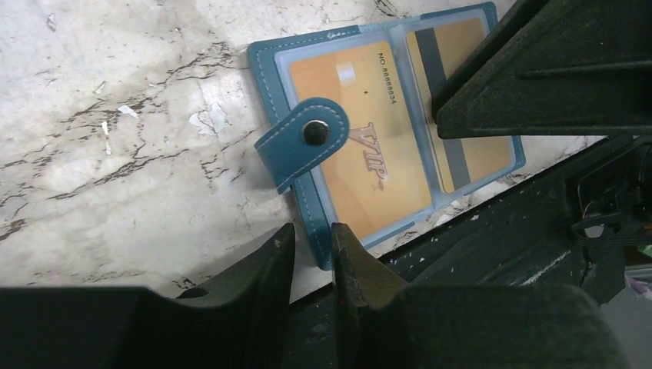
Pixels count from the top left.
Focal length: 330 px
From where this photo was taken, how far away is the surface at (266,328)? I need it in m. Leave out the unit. 0.078
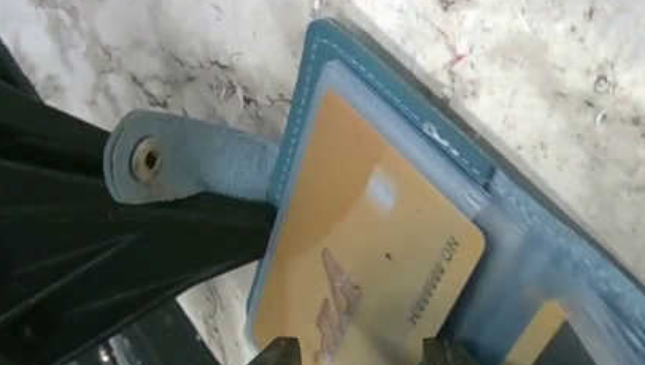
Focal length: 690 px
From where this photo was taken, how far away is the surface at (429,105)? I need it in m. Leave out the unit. 0.143
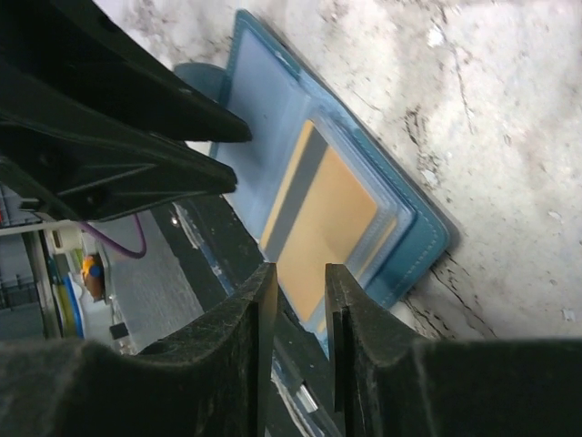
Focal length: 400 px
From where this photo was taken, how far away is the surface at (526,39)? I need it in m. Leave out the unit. 0.101
